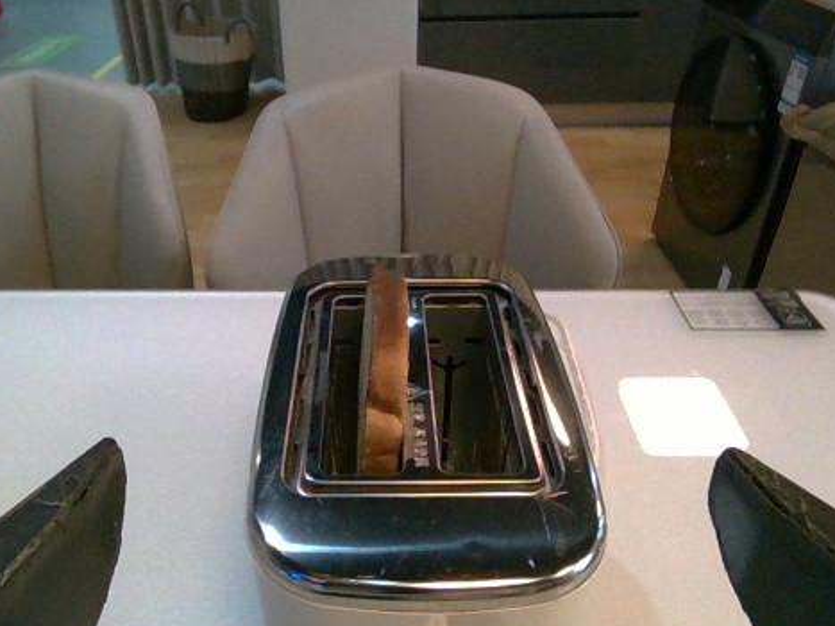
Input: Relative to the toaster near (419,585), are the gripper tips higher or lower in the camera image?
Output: The gripper tips are higher in the camera image.
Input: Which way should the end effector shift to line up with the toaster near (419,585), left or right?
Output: Going by the photo, right.
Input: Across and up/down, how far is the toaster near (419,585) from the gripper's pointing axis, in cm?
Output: The gripper should go 1.4 cm right and 14.8 cm down.
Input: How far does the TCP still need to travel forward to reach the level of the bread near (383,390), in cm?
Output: Looks like 18.7 cm.
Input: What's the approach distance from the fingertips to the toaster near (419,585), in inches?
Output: About 3.9 in, forward only.
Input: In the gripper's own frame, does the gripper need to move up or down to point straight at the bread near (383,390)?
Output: In the gripper's frame, pointing straight at the bread near (383,390) requires the gripper to move down.
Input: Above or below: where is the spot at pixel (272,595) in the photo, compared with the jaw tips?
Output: In the photo, the spot at pixel (272,595) is below the jaw tips.
